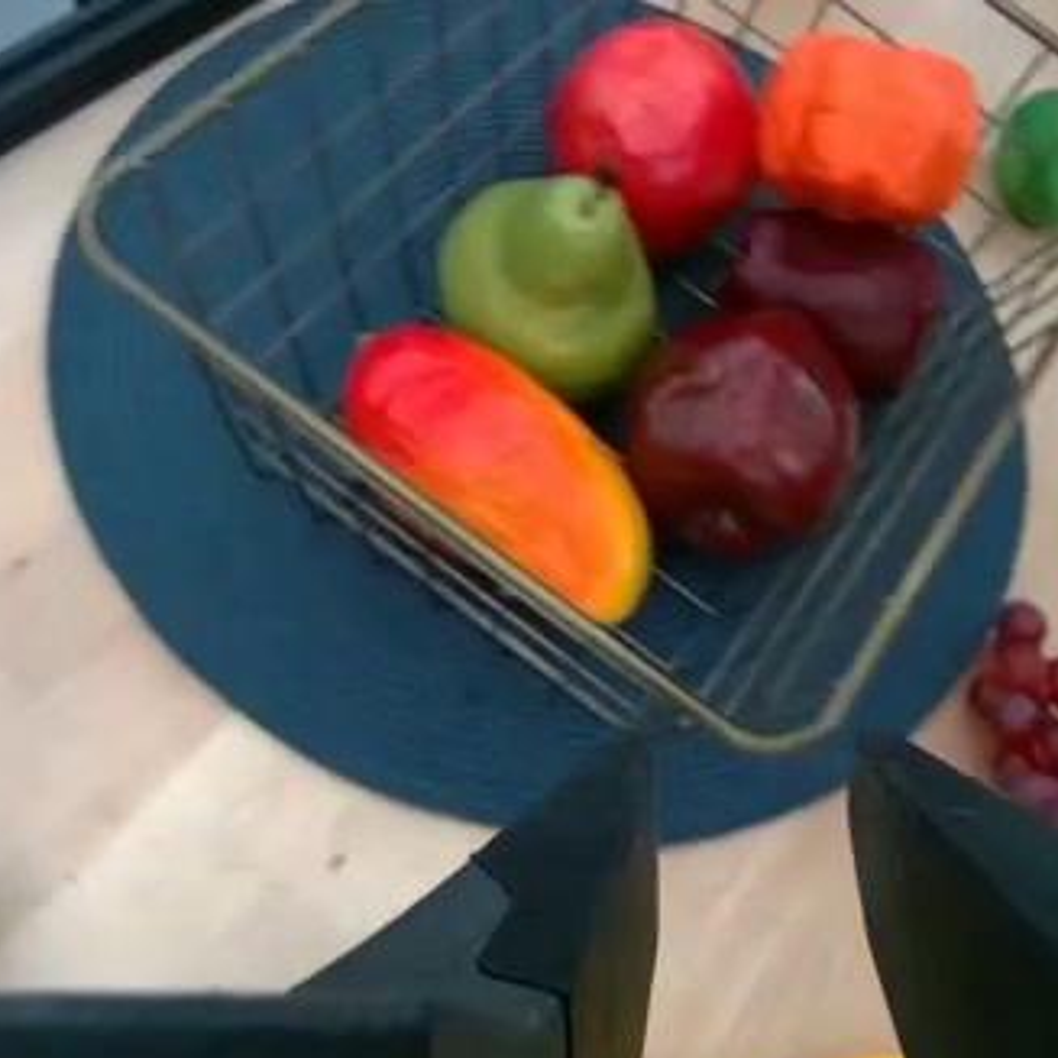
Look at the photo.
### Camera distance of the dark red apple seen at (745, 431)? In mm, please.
334 millimeters

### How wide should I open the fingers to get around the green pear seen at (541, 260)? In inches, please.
3 inches

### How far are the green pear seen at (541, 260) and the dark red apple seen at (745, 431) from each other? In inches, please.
3 inches

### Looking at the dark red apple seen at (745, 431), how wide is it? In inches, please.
3 inches

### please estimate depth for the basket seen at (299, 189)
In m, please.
0.40 meters

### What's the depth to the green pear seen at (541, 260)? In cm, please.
33 centimeters

